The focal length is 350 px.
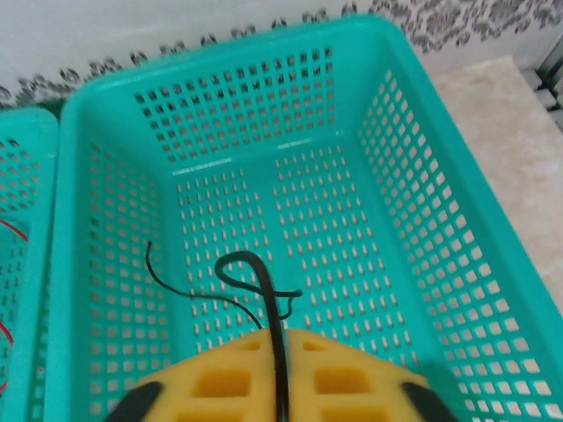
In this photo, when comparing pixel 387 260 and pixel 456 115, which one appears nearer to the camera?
pixel 387 260

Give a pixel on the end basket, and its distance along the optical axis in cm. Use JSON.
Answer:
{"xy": [396, 176], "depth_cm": 28.0}

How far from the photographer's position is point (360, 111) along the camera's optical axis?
315mm

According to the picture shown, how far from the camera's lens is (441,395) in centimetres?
24.4

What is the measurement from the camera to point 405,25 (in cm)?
30.9

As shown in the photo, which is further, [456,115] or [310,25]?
[456,115]

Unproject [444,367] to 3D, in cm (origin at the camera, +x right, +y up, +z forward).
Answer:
(11.8, -11.0, 24.8)

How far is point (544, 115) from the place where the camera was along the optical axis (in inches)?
13.40

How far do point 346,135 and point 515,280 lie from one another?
0.20m

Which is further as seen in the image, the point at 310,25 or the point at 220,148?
the point at 220,148

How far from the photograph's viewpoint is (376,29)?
263 mm

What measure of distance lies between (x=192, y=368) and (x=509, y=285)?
0.18m

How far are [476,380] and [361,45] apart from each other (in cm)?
25.5

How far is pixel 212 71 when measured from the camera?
0.28 meters

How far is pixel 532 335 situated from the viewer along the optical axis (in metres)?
0.17

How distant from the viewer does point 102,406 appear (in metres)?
0.19

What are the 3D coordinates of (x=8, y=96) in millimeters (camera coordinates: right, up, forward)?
(-231, 100, 290)

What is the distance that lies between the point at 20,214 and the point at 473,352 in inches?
15.90

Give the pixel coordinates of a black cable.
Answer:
(266,281)
